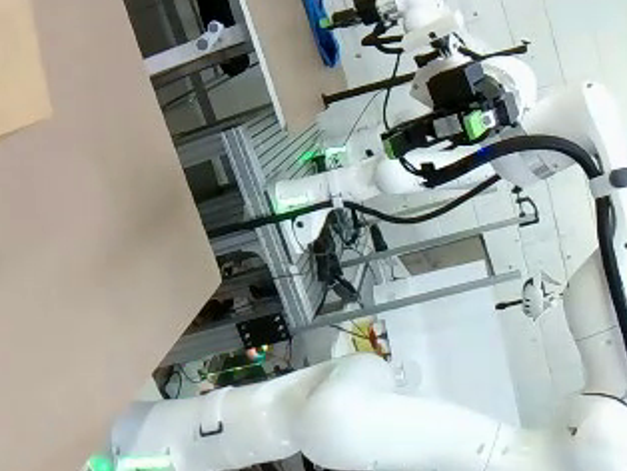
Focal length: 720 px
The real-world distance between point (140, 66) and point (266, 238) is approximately 89.6 centimetres.
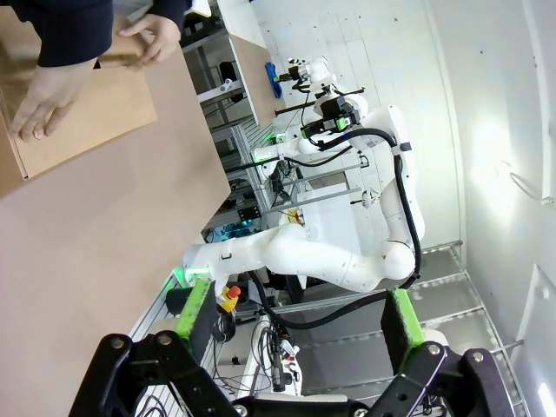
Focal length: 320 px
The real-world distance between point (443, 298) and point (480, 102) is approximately 204.3 centimetres.
